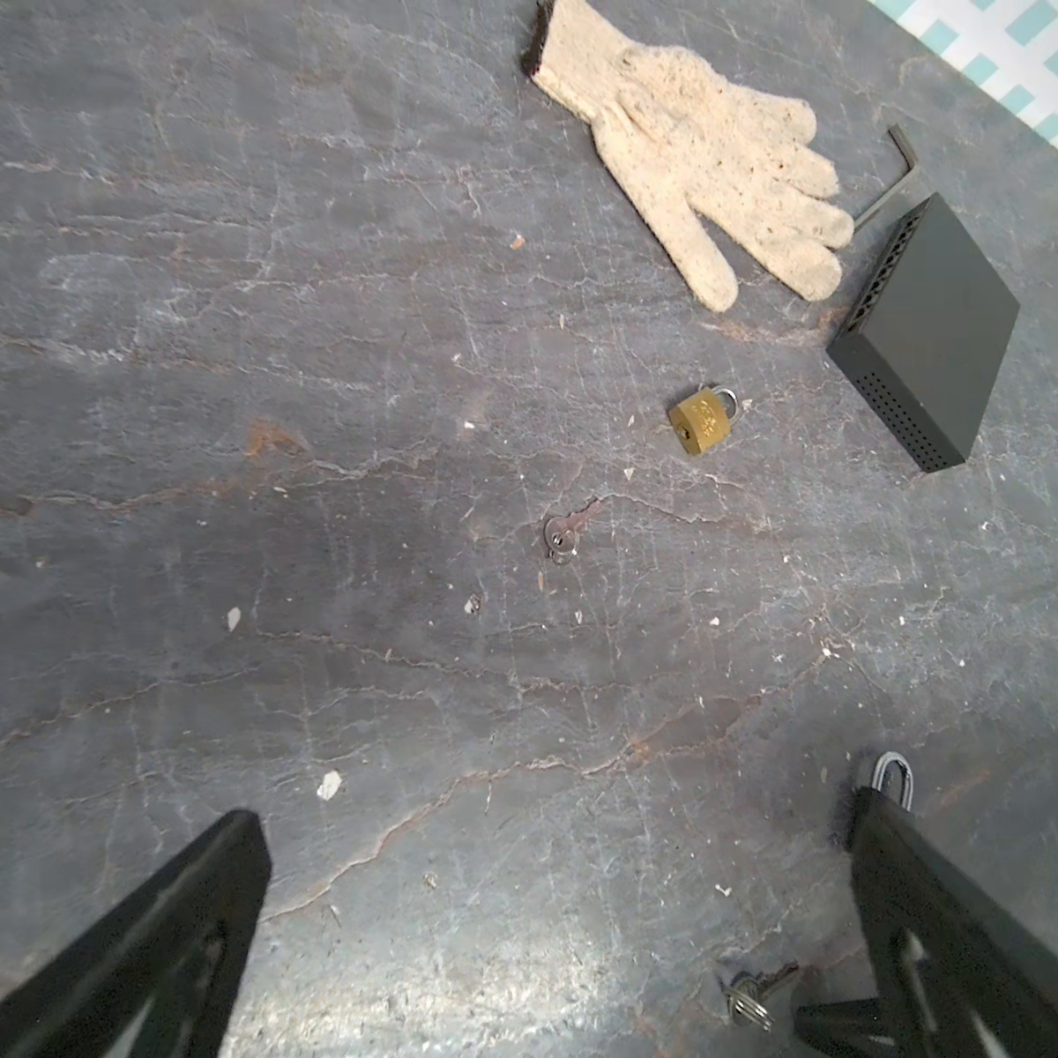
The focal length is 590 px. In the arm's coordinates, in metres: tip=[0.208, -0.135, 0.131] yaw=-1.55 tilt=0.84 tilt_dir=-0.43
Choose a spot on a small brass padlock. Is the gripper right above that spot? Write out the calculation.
Small brass padlock: at (706, 413)
Spot straight below the gripper: (389, 765)
Error right in the image: about 0.138 m
Error up in the image: about 0.143 m
Image right, in the arm's axes = (cos(yaw), sin(yaw)) = (cos(-1.55), sin(-1.55)) = (0.021, -1.000)
Image up, in the arm's axes = (-sin(yaw), cos(yaw)) = (1.000, 0.021)
Move = error right * image right + error up * image up = 0.138 * (0.021, -1.000) + 0.143 * (1.000, 0.021) = (0.146, -0.135) m
New position = tip + move = (0.208, -0.135) + (0.146, -0.135) = (0.354, -0.270) m
Length of the move = sqrt(0.146^2 + (-0.135)^2) = 0.199 m
Lined up (within 0.02 m)? 0.199 >= 0.02, so no
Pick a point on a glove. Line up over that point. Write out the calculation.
Glove: at (700, 145)
Spot straight below the gripper: (389, 765)
Error right in the image: about 0.150 m
Error up in the image: about 0.300 m
Image right, in the arm's axes = (cos(yaw), sin(yaw)) = (cos(-1.55), sin(-1.55)) = (0.021, -1.000)
Image up, in the arm's axes = (-sin(yaw), cos(yaw)) = (1.000, 0.021)
Move = error right * image right + error up * image up = 0.150 * (0.021, -1.000) + 0.300 * (1.000, 0.021) = (0.303, -0.144) m
New position = tip + move = (0.208, -0.135) + (0.303, -0.144) = (0.511, -0.279) m
Length of the move = sqrt(0.303^2 + (-0.144)^2) = 0.335 m
Lined up before the move (within 0.02 m)? 0.335 >= 0.02, so no
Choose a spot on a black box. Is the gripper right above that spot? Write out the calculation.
Black box: at (918, 346)
Spot straight below the gripper: (389, 765)
Error right in the image: about 0.289 m
Error up in the image: about 0.204 m
Image right, in the arm's axes = (cos(yaw), sin(yaw)) = (cos(-1.55), sin(-1.55)) = (0.021, -1.000)
Image up, in the arm's axes = (-sin(yaw), cos(yaw)) = (1.000, 0.021)
Move = error right * image right + error up * image up = 0.289 * (0.021, -1.000) + 0.204 * (1.000, 0.021) = (0.210, -0.285) m
New position = tip + move = (0.208, -0.135) + (0.210, -0.285) = (0.418, -0.420) m
Length of the move = sqrt(0.210^2 + (-0.285)^2) = 0.354 m
Lined up (within 0.02 m)? 0.354 >= 0.02, so no
